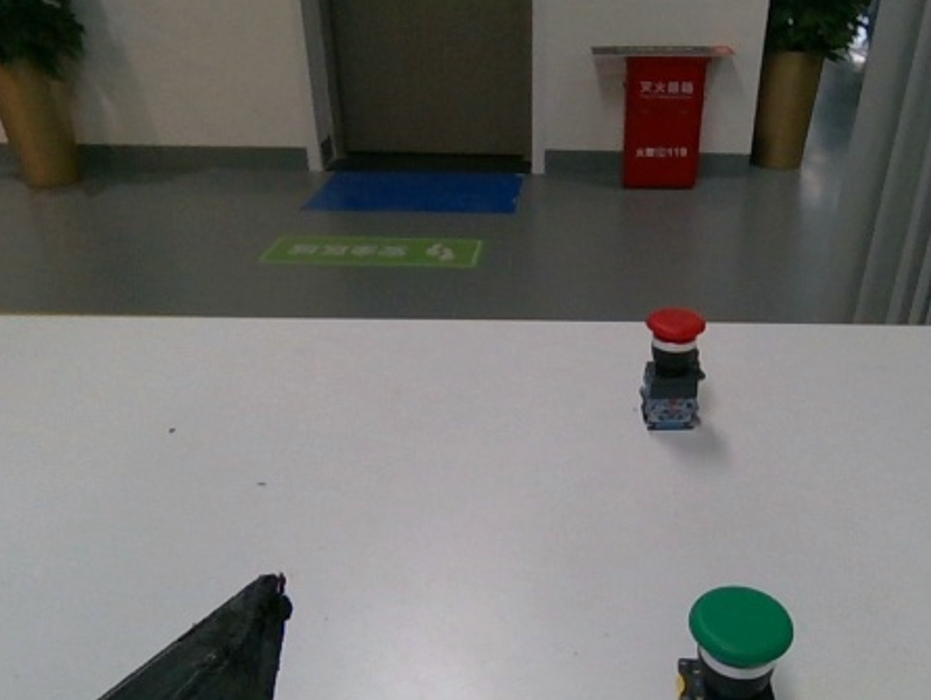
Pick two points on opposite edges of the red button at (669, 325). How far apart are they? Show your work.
Real size ≈ 3.6 cm
Endpoints: (648, 325), (704, 325)
Size in pixels = 704 - 648 = 56 px
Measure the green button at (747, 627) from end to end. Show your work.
Real size ≈ 3.6 cm
Endpoints: (689, 627), (792, 627)
Size in pixels = 792 - 689 = 103 px
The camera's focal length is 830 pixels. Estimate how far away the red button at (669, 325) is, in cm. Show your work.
Distance = focal length * real size / size in pixels = 830 * 3.6 / 56 = 53.4 cm
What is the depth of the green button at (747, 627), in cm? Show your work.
Distance = focal length * real size / size in pixels = 830 * 3.6 / 103 = 29.0 cm
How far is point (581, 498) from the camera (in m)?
0.494
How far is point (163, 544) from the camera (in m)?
0.459
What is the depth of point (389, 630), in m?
0.401
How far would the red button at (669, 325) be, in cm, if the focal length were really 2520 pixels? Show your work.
Distance = focal length * real size / size in pixels = 2520 * 3.6 / 56 = 162.0 cm
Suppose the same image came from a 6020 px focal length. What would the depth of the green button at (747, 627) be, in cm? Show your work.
Distance = focal length * real size / size in pixels = 6020 * 3.6 / 103 = 210.4 cm
